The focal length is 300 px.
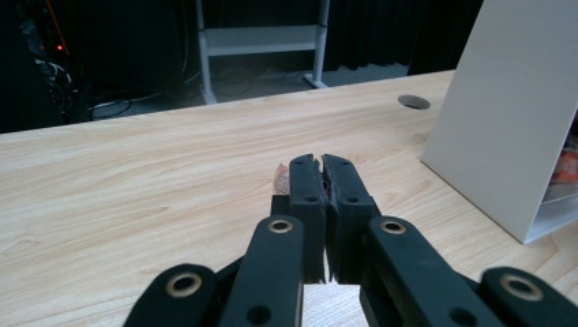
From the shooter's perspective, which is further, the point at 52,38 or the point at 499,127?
the point at 52,38

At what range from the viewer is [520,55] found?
22.1 centimetres

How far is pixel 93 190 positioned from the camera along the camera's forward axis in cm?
26.7

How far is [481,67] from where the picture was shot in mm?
249

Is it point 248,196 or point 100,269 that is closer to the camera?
point 100,269

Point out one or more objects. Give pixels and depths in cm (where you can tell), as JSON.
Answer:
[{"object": "white box", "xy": [503, 128], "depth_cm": 24.3}, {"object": "red packet", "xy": [281, 179]}]

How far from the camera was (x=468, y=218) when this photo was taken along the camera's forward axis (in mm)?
270

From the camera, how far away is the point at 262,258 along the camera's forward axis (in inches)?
2.38

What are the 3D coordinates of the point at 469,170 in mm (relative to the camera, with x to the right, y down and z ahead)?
(172, 7, 280)

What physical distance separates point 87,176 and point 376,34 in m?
2.353

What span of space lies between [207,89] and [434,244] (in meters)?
1.621

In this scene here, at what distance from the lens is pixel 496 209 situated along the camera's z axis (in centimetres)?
26.3

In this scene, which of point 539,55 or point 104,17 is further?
point 104,17

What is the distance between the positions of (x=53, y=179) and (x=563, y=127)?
420 mm

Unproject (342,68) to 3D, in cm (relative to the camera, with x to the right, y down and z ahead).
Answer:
(42.4, -75.4, 234.1)

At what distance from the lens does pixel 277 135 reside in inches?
14.08

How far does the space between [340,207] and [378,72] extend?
2.479 meters

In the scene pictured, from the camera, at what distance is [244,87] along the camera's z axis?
73.63 inches
